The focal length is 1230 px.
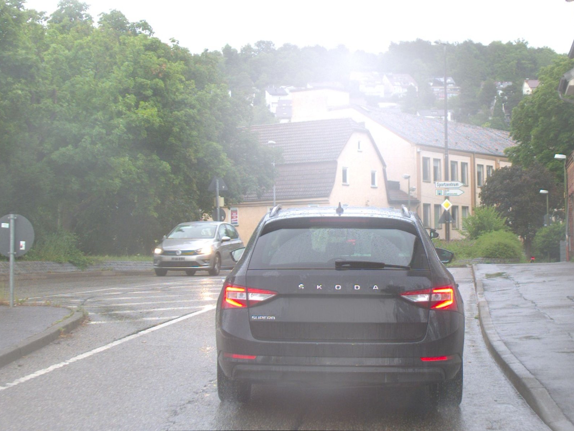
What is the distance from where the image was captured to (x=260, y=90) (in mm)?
65210

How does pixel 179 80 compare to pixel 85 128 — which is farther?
pixel 179 80

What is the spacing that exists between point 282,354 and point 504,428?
169cm

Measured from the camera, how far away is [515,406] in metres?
9.08

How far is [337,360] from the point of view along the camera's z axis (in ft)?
25.4

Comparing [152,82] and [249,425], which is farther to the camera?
[152,82]

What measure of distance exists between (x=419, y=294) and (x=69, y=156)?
2549 cm

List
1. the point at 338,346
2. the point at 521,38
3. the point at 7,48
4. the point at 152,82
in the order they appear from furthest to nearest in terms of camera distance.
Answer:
the point at 152,82
the point at 7,48
the point at 521,38
the point at 338,346

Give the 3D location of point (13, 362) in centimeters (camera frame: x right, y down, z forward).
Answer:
(-245, 131, 1094)

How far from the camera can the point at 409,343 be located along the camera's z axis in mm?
7706

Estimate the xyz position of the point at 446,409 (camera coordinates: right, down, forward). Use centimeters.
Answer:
(99, 121, 770)

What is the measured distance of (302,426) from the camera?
314 inches

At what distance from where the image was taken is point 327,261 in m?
7.78

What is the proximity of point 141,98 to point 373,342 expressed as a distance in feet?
90.9

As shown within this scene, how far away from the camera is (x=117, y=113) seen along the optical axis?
33757 millimetres

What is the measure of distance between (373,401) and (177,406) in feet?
6.00

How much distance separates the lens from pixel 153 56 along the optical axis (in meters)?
40.4

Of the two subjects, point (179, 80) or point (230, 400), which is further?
point (179, 80)

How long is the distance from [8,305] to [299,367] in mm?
9563

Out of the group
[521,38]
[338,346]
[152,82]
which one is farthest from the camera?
[152,82]

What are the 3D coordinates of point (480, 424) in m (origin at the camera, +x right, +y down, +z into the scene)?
(1.24, 1.33, 7.92)

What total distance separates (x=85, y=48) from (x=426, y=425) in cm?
3629

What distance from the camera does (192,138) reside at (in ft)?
148
